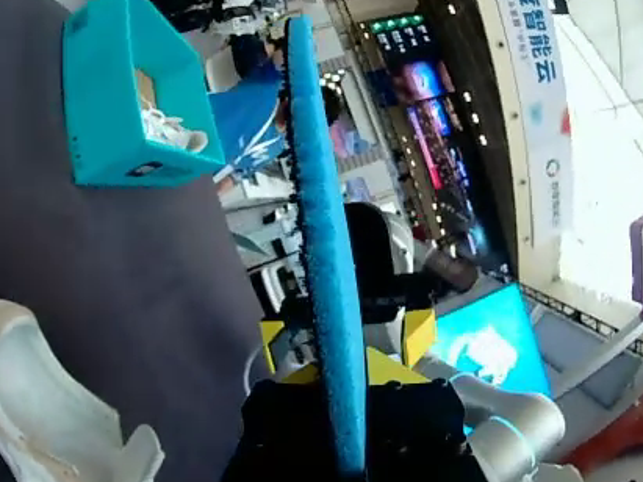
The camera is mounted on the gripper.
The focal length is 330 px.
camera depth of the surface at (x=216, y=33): 4.69 metres
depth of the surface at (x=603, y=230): 4.44 metres
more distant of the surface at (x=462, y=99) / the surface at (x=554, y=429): the surface at (x=462, y=99)
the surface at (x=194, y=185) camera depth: 0.85 metres
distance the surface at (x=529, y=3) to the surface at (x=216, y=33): 5.76 metres
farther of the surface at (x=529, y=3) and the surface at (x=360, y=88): the surface at (x=360, y=88)
